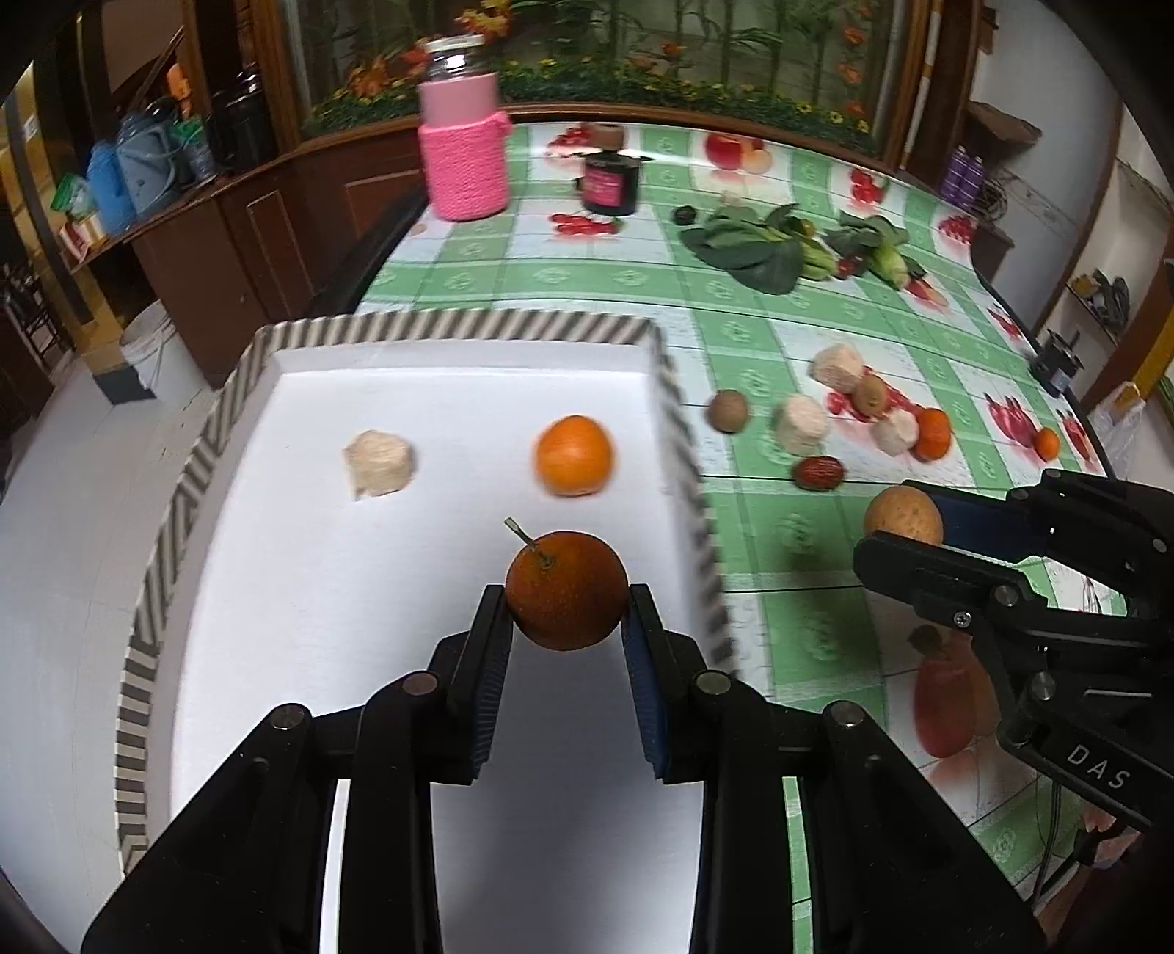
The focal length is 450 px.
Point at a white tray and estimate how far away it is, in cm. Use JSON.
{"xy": [456, 327], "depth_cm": 22.3}
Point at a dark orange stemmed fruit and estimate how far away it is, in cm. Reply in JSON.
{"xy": [567, 591], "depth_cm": 10.2}
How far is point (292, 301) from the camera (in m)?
1.17
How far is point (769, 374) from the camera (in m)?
0.25
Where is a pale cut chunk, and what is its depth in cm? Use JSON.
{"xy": [378, 463], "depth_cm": 18.2}
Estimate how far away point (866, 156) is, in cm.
89.7
